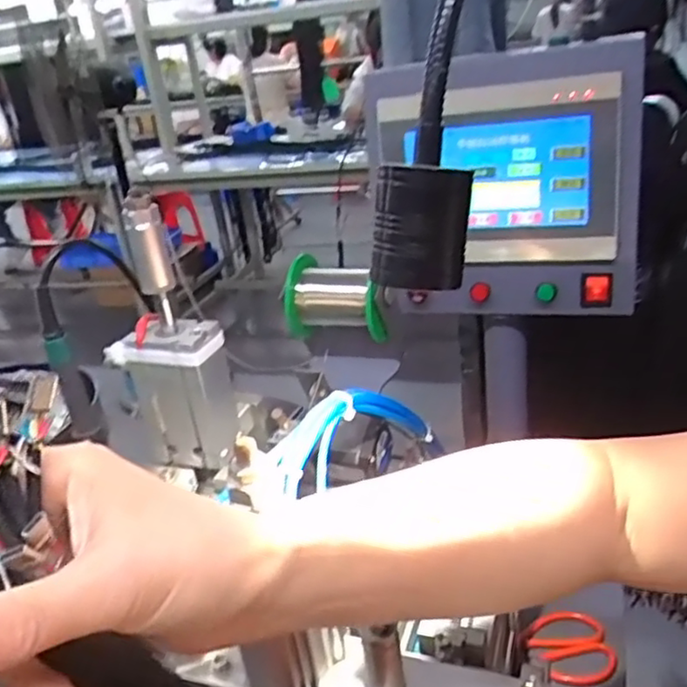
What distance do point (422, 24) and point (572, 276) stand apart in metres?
0.464

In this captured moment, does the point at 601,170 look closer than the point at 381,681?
No

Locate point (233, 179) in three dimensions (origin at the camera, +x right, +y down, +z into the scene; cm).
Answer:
(-43.5, -64.9, 263.2)

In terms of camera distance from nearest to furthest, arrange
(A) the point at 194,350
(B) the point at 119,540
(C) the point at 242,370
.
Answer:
(B) the point at 119,540 < (A) the point at 194,350 < (C) the point at 242,370

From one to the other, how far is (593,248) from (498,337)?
13.3 cm

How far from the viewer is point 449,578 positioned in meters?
0.285

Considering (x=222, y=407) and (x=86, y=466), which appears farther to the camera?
(x=222, y=407)

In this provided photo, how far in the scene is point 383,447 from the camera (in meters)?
0.491

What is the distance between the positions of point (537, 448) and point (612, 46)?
360mm

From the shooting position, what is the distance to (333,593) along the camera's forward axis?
0.251 metres

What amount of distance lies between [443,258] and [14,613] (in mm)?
194

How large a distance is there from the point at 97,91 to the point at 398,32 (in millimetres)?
1658

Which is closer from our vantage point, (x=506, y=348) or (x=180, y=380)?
(x=180, y=380)

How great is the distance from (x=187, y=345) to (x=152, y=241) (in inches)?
2.45

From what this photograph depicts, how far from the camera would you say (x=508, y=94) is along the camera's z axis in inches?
22.13

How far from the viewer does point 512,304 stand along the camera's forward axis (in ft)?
2.008

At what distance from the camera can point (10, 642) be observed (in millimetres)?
174

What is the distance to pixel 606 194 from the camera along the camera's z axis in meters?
0.539

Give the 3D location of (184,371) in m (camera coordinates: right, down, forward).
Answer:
(-0.095, 0.017, 0.399)

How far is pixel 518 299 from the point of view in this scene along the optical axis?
0.608 meters

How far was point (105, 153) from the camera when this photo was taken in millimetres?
2626

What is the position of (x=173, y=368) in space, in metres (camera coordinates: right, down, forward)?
(-0.101, 0.015, 0.397)

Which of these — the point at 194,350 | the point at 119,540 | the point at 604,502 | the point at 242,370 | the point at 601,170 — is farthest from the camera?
the point at 242,370
